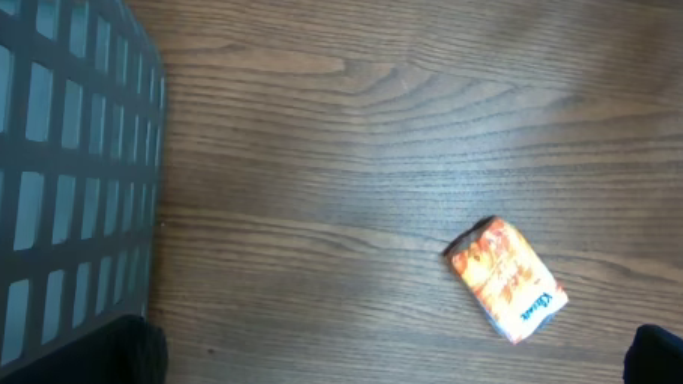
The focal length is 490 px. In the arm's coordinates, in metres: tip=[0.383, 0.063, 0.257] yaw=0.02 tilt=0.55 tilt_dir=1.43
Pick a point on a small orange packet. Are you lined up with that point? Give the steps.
Small orange packet: at (495, 261)
Spot straight below the gripper: (353, 251)
Offset right in the image ≈ 0.097 m
Offset up in the image ≈ -0.005 m
Image right, in the arm's axes = (cos(yaw), sin(yaw)) = (cos(0.02), sin(0.02)) = (1.000, 0.020)
Image up, in the arm's axes = (-sin(yaw), cos(yaw)) = (-0.020, 1.000)
Move = offset right * image right + offset up * image up = 0.097 * (1.000, 0.020) + (-0.005) * (-0.020, 1.000) = (0.097, -0.003) m
Goal = tip + move = (0.383, 0.063) + (0.097, -0.003) = (0.480, 0.060) m
Length of the move = sqrt(0.097^2 + (-0.003)^2) = 0.097 m
Lined up (within 0.02 m)? 0.097 >= 0.02, so no
